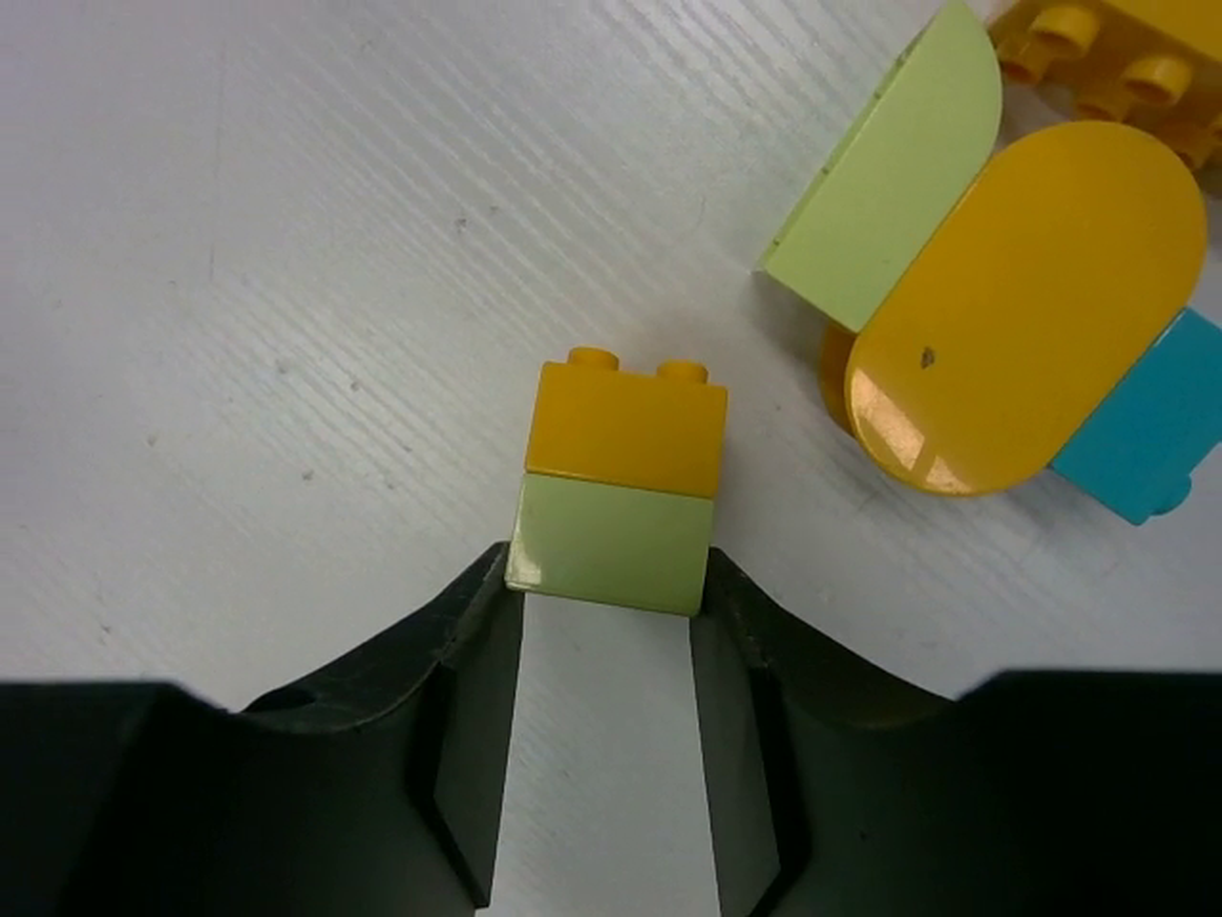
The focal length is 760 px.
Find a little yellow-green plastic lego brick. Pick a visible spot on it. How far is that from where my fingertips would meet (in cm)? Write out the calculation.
Where the fingertips would meet: at (604, 561), depth: about 14.9 cm
Little yellow-green plastic lego brick: at (596, 543), depth: about 11.9 cm
Forward = object depth - fingertip depth = 11.9 - 14.9 = -3.0 cm
Right of the fingertips: about -0.1 cm
Down from the fingertips: about -0.7 cm
Distance = sqrt(forward^2 + right^2 + down^2) = sqrt((-3.0)^2 + (-0.1)^2 + (-0.7)^2) = 3.1 cm
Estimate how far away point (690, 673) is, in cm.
17.3
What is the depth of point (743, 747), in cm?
8.4
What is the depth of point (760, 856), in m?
0.075
